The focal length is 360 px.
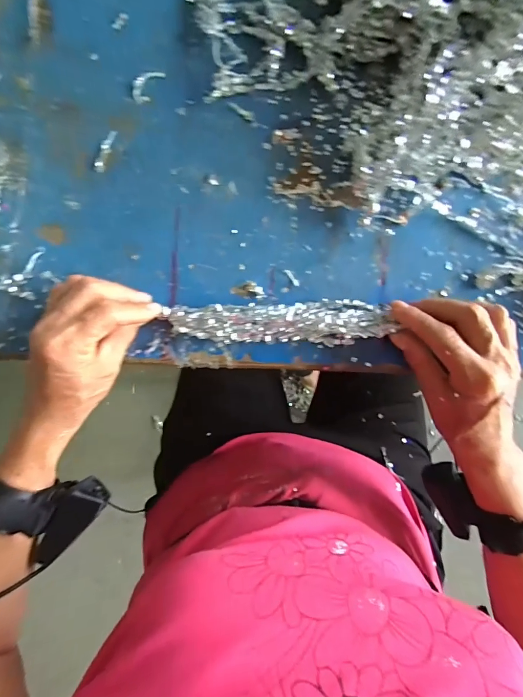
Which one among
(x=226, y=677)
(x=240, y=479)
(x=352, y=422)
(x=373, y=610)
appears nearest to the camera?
(x=226, y=677)

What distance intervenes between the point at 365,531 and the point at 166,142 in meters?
0.367

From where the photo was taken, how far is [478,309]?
260mm

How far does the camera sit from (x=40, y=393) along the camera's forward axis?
0.261 m

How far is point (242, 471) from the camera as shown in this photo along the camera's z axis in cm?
37.5

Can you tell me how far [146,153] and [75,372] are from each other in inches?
7.62

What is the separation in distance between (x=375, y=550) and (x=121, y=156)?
383mm

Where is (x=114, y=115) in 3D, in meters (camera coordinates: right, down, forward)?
(-0.125, -0.198, 0.306)

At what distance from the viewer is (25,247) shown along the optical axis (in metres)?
0.309

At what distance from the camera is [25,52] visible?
30.9 centimetres

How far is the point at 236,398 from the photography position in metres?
0.534

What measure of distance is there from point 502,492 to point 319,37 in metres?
0.387

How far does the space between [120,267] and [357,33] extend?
0.873 feet

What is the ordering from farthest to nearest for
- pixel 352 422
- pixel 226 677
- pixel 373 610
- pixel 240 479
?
pixel 352 422 > pixel 240 479 > pixel 373 610 > pixel 226 677

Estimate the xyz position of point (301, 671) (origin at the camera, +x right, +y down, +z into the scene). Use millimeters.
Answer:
(19, 152, 170)

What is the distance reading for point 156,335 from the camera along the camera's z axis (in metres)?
0.307

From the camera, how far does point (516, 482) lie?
28.3 cm

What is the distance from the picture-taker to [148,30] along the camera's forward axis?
0.996 feet

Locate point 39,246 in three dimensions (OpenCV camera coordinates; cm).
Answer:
(-19.2, -8.8, 30.9)

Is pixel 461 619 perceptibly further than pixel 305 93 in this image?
No

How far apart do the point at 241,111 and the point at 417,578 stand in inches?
16.09

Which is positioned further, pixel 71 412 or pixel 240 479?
pixel 240 479
